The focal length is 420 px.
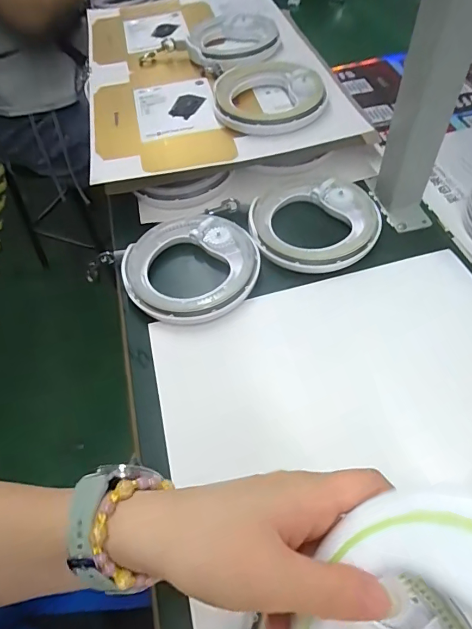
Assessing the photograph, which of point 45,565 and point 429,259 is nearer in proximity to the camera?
point 45,565

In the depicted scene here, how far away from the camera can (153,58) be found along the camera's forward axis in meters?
0.590

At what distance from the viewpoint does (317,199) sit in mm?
451

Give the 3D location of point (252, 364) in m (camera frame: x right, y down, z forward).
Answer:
(0.014, 0.045, 0.373)

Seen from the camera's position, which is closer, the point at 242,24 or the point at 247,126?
the point at 247,126

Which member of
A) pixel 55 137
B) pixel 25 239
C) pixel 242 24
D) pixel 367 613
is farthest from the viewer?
pixel 25 239

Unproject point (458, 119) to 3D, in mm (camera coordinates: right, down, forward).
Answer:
(302, -265, 566)

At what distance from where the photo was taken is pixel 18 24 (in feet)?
2.638

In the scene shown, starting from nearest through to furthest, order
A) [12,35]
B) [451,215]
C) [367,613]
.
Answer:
[367,613]
[451,215]
[12,35]

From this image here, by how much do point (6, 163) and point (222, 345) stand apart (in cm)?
100.8

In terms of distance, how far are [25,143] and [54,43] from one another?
0.235 metres

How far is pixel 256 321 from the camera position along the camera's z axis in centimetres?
38.9

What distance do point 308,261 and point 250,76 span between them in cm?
26.6

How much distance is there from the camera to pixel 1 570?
23.5 centimetres

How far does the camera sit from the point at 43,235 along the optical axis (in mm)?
1411

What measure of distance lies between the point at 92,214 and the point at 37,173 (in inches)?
13.37

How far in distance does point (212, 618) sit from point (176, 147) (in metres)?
0.439

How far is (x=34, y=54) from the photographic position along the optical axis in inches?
33.98

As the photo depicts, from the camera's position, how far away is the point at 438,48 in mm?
316

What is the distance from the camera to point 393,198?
0.439m

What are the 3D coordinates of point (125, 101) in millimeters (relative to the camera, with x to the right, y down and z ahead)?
(-147, -284, 554)

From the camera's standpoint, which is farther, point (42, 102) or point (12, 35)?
point (42, 102)

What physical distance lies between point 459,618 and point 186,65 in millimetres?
660
